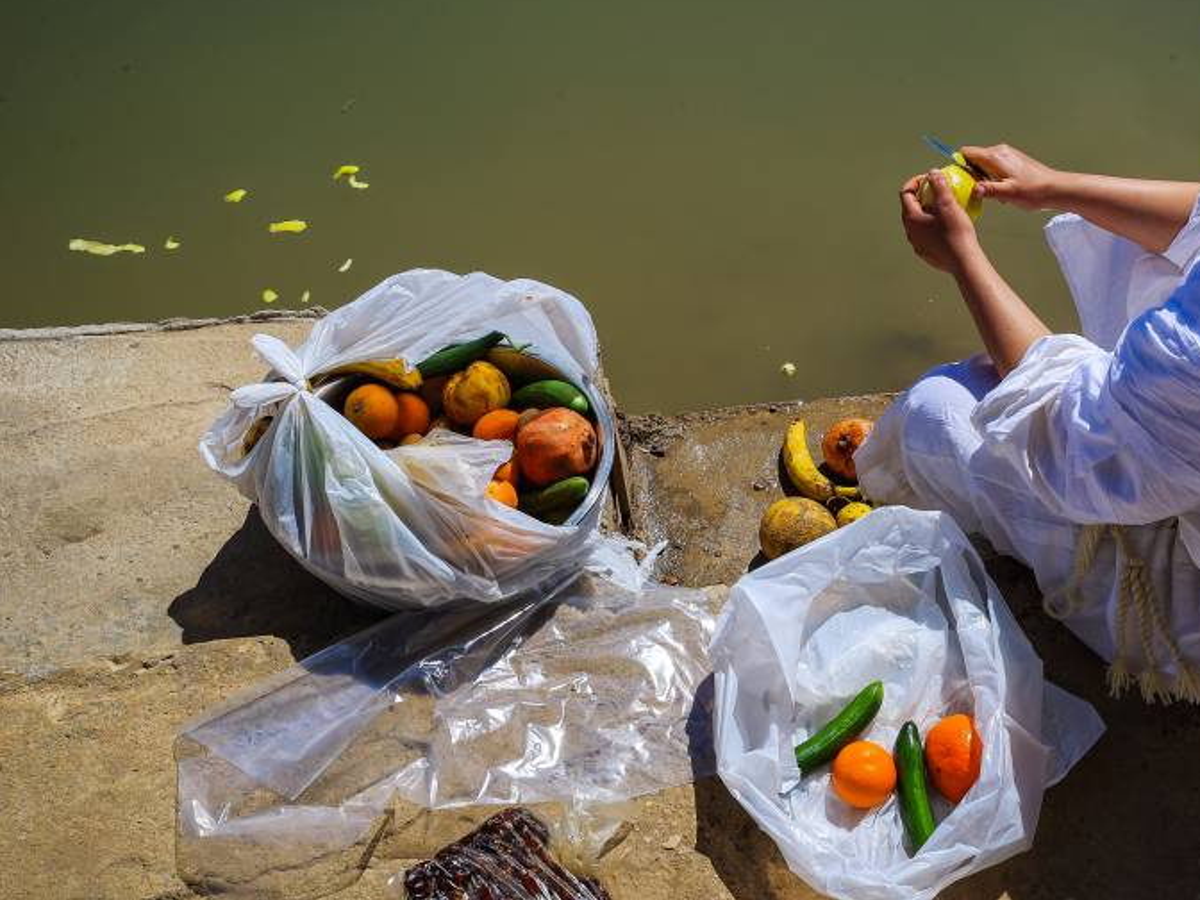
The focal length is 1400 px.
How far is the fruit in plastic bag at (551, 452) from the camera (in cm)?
319.5
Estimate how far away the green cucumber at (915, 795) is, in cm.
261.3
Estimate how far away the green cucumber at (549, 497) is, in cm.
319.7
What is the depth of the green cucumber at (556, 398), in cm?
332.8
